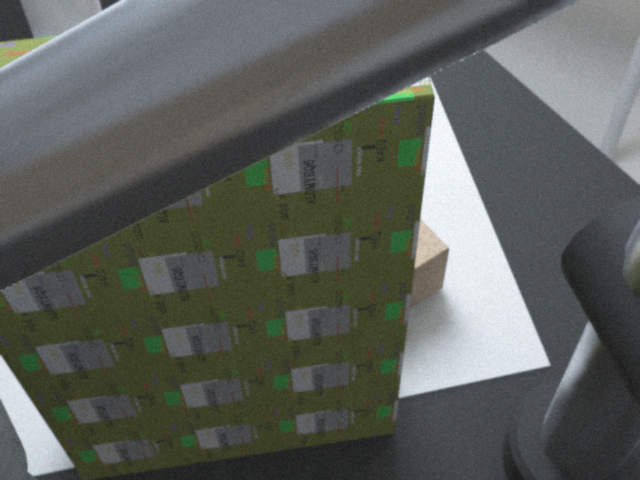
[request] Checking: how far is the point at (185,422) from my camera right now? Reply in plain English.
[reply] It's 48.3 cm away.
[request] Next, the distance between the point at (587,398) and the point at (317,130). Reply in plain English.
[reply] 27.6 cm or so.
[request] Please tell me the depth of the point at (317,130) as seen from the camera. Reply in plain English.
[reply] Estimated at 20.3 cm.
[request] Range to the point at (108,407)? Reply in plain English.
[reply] The point at (108,407) sits about 45.5 cm away.
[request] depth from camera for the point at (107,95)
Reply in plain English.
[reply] Roughly 19.0 cm from the viewpoint.
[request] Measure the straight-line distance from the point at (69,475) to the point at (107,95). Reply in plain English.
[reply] Roughly 39.6 cm.
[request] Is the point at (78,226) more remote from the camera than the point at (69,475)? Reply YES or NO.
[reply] NO
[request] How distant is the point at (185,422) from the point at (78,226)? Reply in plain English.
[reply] approx 29.8 cm
